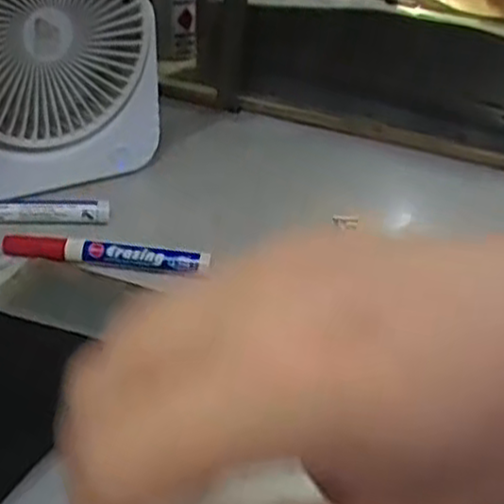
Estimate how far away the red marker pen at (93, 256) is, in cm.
50.6
